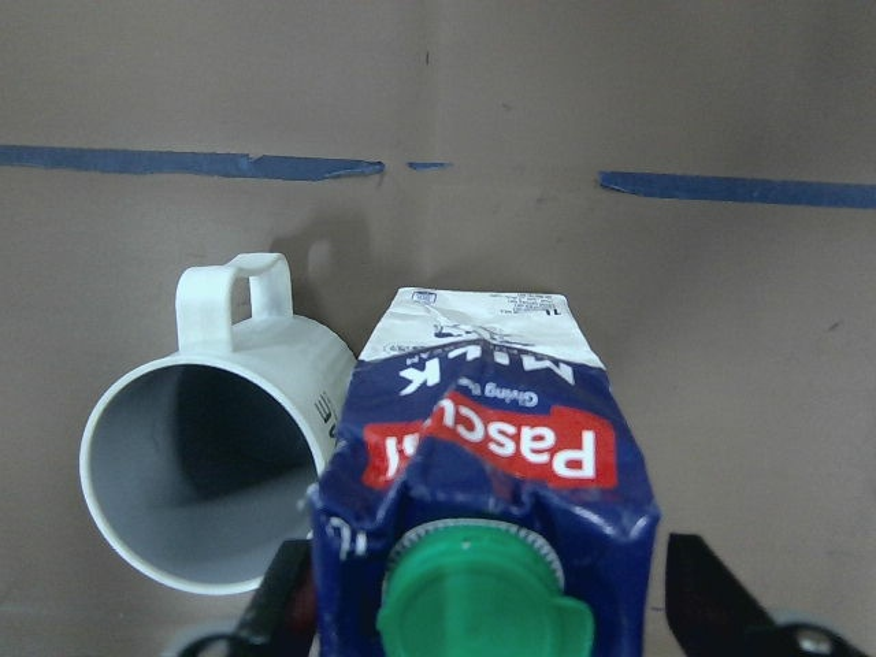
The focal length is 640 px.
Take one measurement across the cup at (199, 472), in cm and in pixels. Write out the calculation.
Physical size ≈ 11.3 cm
Edge pixels: (136, 567), (303, 317)
Apparent size = √((303 − 136)² + (567 − 317)²) = 301 px
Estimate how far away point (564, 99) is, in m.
0.265
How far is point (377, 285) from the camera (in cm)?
28.5
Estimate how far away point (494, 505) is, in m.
0.110
